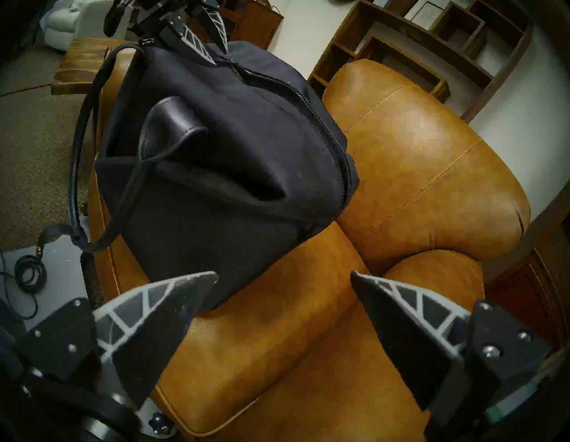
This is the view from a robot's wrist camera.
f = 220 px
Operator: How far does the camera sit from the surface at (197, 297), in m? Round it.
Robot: It's about 0.10 metres away.
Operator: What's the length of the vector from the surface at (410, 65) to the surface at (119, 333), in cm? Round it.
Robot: My estimate is 185 centimetres.
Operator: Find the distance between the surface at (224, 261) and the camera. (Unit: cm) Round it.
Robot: Maybe 24 centimetres.
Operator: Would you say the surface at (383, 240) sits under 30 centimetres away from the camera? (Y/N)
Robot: N.
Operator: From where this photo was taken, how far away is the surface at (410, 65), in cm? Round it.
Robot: Around 127 centimetres.
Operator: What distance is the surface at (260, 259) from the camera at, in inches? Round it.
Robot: 10 inches.
